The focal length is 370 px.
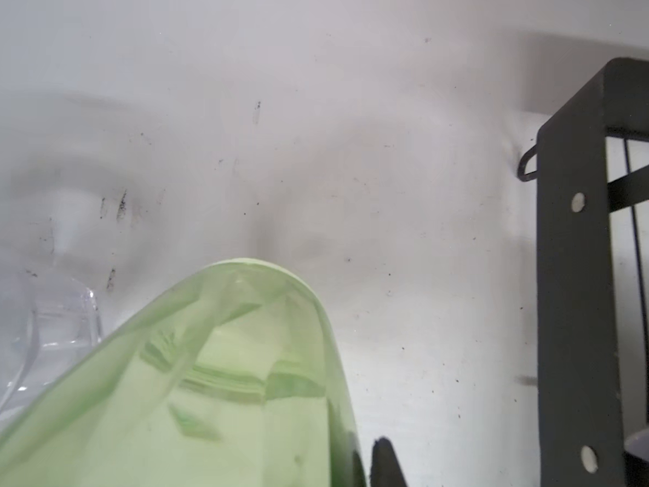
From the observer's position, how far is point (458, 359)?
0.19 metres

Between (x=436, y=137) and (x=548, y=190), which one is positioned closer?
(x=548, y=190)

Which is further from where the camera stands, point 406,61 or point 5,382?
point 406,61

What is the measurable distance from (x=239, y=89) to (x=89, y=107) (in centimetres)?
8.3

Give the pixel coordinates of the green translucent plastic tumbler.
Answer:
(188, 407)

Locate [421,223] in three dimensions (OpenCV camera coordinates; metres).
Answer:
(0.056, -0.011, 0.207)

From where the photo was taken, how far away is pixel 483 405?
0.19m

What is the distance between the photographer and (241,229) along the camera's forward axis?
207mm

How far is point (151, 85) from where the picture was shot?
22.6cm

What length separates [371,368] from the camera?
19.1cm

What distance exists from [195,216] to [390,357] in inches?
4.99

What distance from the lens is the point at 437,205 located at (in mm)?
209

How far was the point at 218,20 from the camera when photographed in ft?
0.77

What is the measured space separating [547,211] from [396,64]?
12.4 cm

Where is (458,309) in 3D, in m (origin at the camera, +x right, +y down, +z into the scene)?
(0.074, 0.034, 0.196)

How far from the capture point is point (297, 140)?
0.22 meters

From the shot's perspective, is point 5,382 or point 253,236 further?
point 253,236

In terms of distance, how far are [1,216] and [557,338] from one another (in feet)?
0.92
